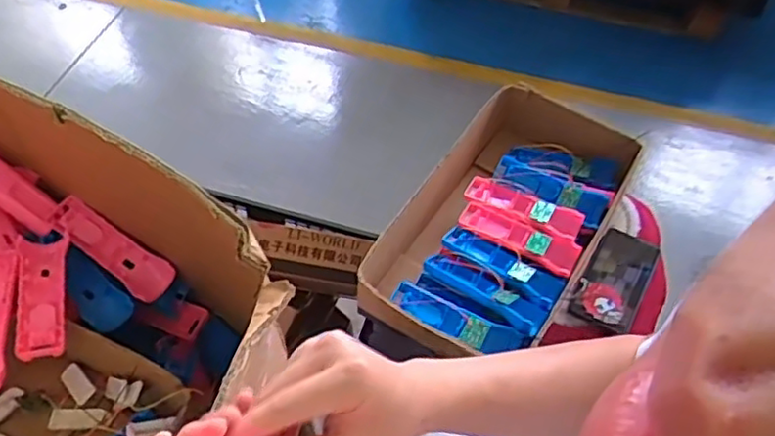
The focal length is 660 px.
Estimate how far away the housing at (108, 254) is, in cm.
75.9
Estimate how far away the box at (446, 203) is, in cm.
82.8
